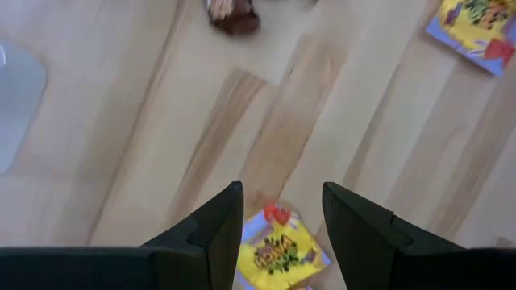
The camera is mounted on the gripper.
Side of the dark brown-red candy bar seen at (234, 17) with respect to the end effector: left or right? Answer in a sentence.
To center on the dark brown-red candy bar seen at (234, 17), the arm must translate left.
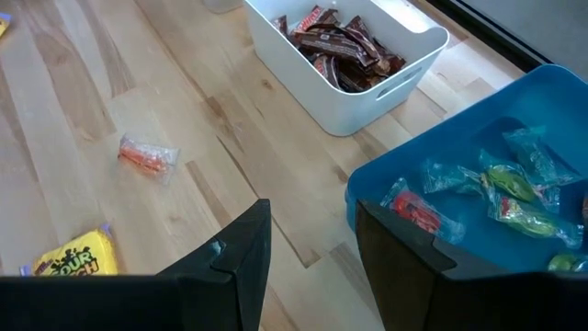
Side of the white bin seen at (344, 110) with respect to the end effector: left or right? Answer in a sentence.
To center on the white bin seen at (344, 110), the arm must translate right.
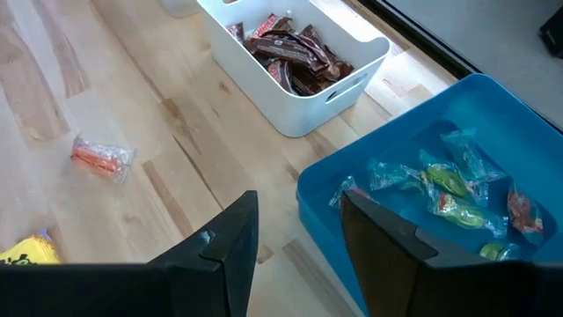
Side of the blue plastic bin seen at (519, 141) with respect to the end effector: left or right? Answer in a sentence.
To center on the blue plastic bin seen at (519, 141), the arm must translate right.
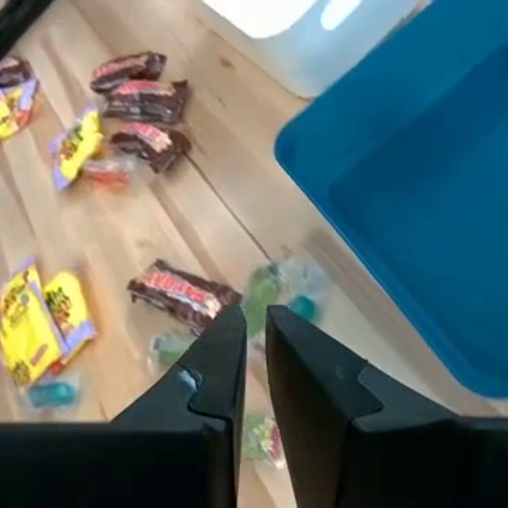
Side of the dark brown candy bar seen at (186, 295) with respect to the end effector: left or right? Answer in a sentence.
To center on the dark brown candy bar seen at (186, 295), the arm must translate left.
